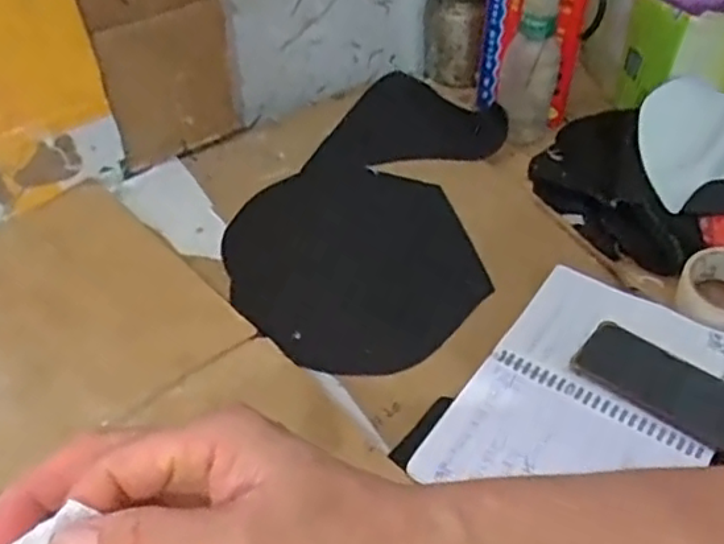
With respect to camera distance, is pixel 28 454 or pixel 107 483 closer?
pixel 107 483

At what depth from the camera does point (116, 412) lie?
647 mm

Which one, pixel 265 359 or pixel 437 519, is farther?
pixel 265 359

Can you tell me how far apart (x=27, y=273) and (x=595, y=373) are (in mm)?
536

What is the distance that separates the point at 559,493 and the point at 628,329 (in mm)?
426

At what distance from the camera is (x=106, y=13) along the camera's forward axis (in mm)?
745

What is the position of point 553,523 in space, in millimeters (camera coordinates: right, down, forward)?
(71, 93, 268)

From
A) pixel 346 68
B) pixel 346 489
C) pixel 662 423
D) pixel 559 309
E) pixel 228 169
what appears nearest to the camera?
pixel 346 489

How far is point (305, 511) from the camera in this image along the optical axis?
0.241m

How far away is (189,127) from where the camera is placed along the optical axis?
2.811 feet

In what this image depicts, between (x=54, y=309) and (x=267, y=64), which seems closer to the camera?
(x=54, y=309)

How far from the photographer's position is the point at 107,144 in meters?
0.811

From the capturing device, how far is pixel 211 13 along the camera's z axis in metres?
0.786

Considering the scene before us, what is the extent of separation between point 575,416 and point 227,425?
0.428 meters

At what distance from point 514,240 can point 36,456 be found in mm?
475

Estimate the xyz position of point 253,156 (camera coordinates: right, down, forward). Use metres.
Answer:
(-0.120, -0.132, 0.880)

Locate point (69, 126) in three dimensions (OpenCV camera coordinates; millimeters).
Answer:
(-283, -143, 779)

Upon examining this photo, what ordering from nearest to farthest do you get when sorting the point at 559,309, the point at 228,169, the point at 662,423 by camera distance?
1. the point at 662,423
2. the point at 559,309
3. the point at 228,169

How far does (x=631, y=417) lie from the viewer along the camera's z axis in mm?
610

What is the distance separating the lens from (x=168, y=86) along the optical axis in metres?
0.815

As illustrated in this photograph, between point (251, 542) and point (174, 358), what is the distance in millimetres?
463

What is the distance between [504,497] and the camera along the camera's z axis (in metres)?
0.273

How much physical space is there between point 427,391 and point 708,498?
37.6 cm
